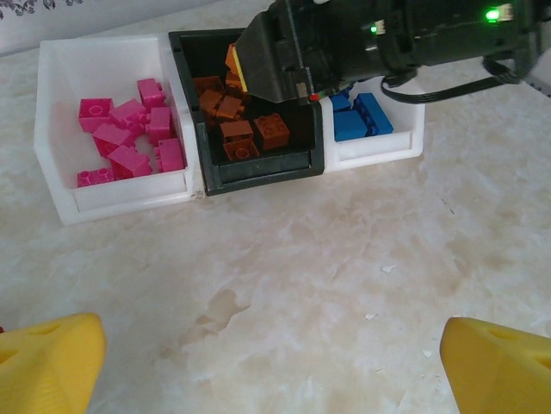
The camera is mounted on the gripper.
Q1. Camera's-eye view: which sideways move, left or right, would risk hitting the magenta-pink lego located at (102, 176)?
A1. left

Q2. Seen from the camera, would moving rightward make the gripper's sideways miss of the magenta-pink lego located at (102, 176) worse?
A2. yes

Q3. From the wrist camera's view, which side of the blue lego located at (350, 127) faces toward the gripper: left or right?
A3. left

